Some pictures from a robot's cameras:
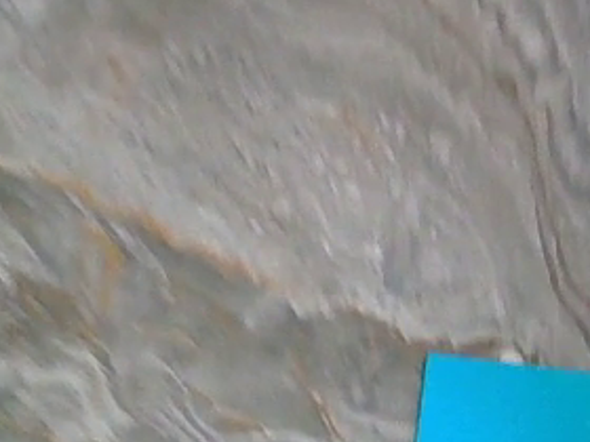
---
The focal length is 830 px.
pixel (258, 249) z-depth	0.214 meters
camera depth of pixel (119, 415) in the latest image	0.195 meters
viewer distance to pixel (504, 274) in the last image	0.261 meters
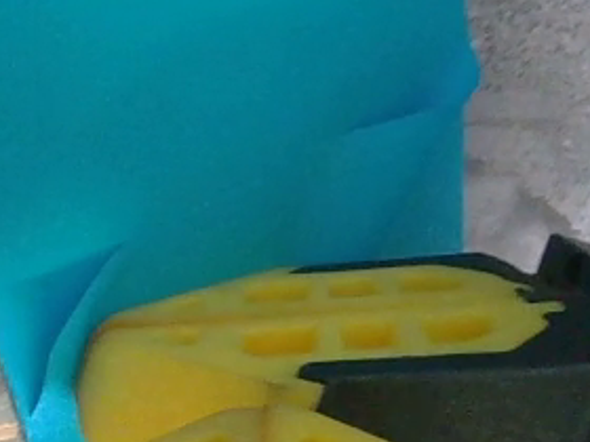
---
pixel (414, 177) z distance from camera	0.158 meters
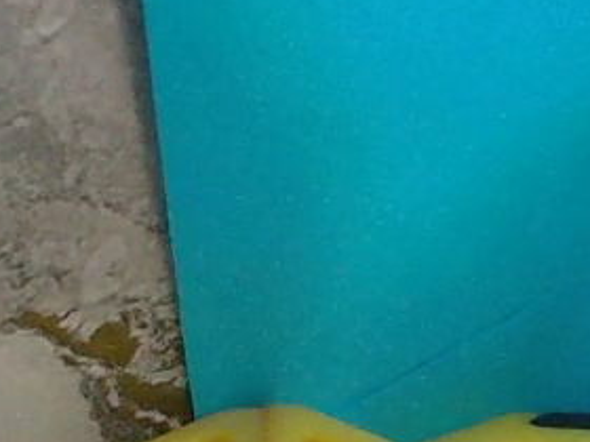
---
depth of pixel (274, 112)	0.076 meters
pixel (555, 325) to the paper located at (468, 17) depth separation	0.038 meters
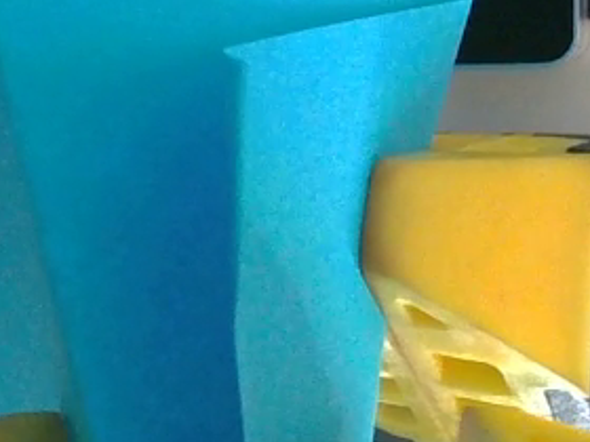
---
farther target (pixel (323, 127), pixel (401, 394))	Pixel (401, 394)
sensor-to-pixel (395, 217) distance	0.109 meters
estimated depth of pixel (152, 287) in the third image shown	0.078 meters
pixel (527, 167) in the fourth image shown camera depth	0.112 meters
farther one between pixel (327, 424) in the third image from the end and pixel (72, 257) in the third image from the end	Pixel (72, 257) in the third image from the end
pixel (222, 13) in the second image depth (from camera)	0.116 meters
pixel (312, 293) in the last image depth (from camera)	0.102 meters
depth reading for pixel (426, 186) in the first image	0.244 meters
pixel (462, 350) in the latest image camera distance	0.116 meters
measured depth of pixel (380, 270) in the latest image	0.109 meters
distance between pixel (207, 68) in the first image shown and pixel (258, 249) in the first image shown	0.048 meters
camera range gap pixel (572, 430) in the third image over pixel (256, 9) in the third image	0.051 meters
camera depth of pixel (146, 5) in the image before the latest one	0.064 meters
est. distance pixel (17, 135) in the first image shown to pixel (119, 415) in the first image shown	0.069 meters
